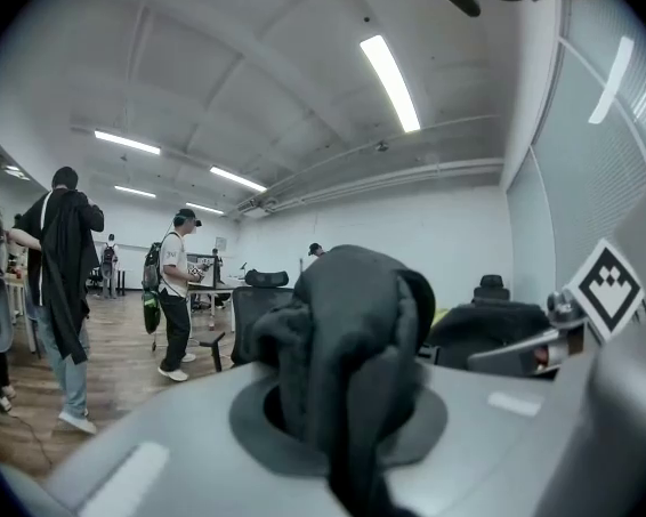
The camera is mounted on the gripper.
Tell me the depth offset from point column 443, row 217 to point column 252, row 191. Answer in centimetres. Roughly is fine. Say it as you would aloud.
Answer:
two hundred thirty-seven centimetres
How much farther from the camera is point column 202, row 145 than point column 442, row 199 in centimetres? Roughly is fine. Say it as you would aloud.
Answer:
thirty-nine centimetres
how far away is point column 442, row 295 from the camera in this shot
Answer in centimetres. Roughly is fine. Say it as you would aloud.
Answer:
two hundred thirty-nine centimetres
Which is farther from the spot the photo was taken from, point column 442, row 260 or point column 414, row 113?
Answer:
point column 442, row 260
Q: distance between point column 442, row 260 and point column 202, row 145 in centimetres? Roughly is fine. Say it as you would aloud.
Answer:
five hundred nineteen centimetres
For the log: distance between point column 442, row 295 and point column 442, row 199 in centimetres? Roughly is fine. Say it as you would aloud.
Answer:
one hundred sixty-two centimetres
